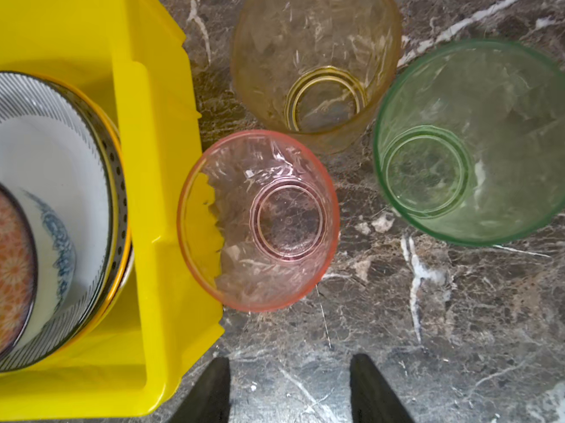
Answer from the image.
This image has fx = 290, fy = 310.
Judging by the camera image, is 'the gripper is not to the left of the green cup seen at (480, 139)' false or true?
Answer:
false
If the green cup seen at (480, 139) and the pink cup seen at (258, 219) traded places in a tray, with the pink cup seen at (258, 219) moving to where the green cup seen at (480, 139) is, which way in the image would the pink cup seen at (258, 219) move, left or right?
Answer:
right
